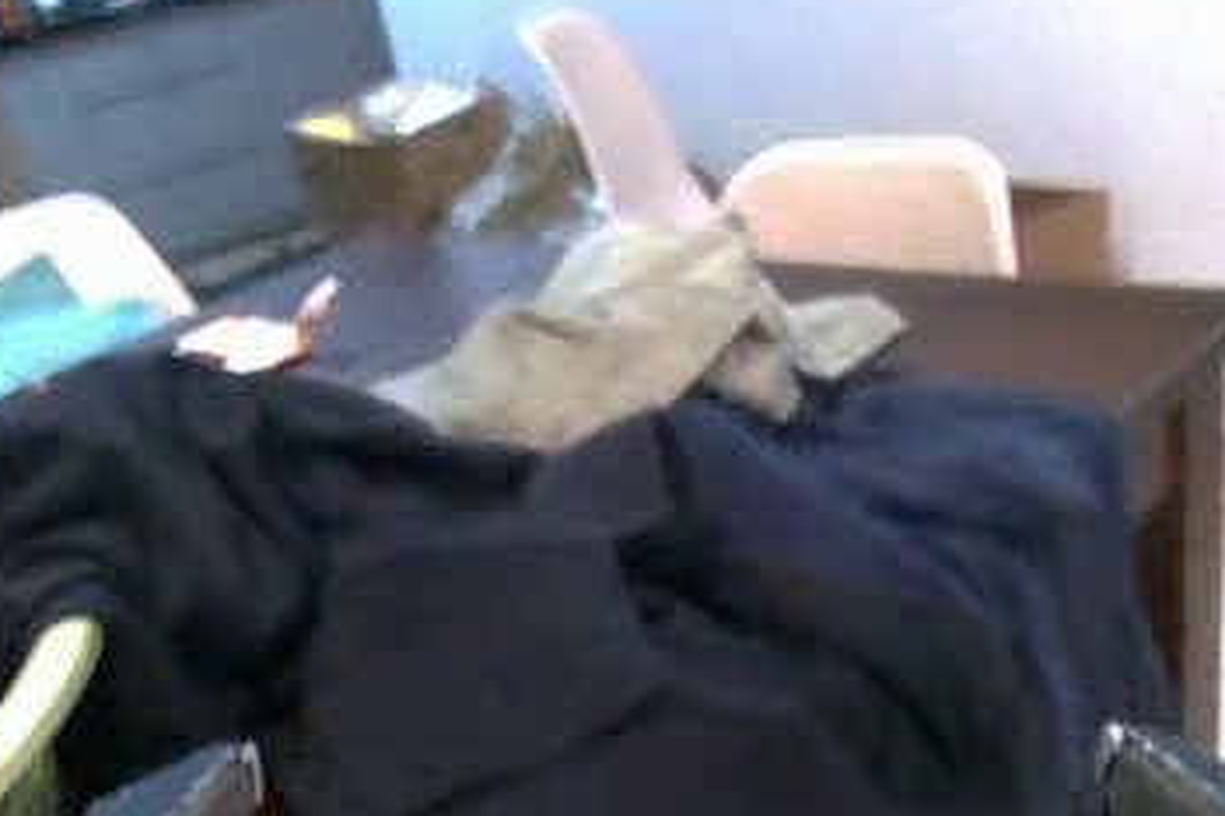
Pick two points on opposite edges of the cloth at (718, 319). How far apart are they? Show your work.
Actual size ≈ 20.5 cm
Edges: (445, 354), (876, 299)
Size in the image = sqrt((876 - 445)^2 + (354 - 299)^2) = 434 px
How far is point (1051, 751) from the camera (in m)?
0.509
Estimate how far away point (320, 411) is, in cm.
44.8
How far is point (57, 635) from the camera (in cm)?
35.9
